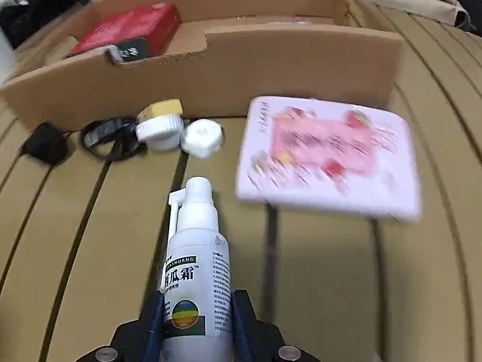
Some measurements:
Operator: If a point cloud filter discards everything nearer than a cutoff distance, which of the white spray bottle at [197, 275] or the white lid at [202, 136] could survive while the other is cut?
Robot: the white lid
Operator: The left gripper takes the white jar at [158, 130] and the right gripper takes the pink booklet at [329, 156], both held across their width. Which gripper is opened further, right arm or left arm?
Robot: right arm
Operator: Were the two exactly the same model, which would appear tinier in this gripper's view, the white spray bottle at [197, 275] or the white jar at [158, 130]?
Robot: the white jar
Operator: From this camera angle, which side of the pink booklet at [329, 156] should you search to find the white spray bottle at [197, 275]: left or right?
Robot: left
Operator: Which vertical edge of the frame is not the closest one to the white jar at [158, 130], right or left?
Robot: right
